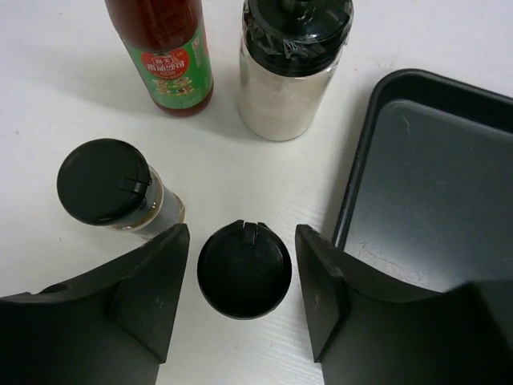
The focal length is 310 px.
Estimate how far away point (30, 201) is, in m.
0.24
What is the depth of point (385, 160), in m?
0.26
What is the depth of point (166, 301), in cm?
11.4
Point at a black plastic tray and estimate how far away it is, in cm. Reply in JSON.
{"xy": [426, 212], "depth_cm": 24.9}
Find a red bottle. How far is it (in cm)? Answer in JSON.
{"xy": [161, 32], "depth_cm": 16.9}
